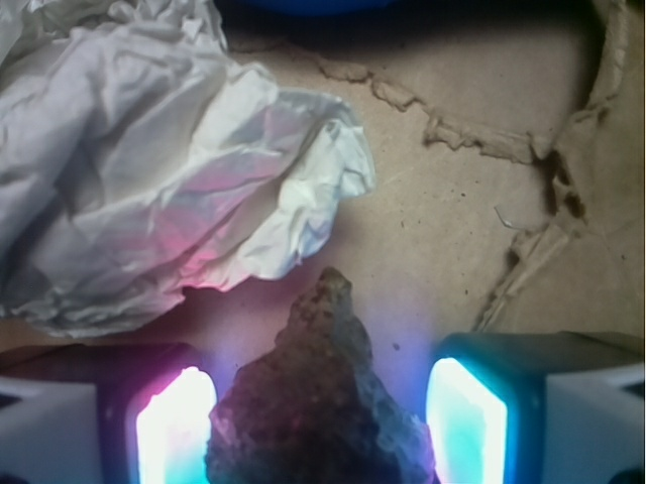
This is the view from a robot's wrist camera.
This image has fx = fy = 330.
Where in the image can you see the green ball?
green ball not found

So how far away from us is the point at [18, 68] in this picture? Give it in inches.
1.3 in

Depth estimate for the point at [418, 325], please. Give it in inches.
2.6 in

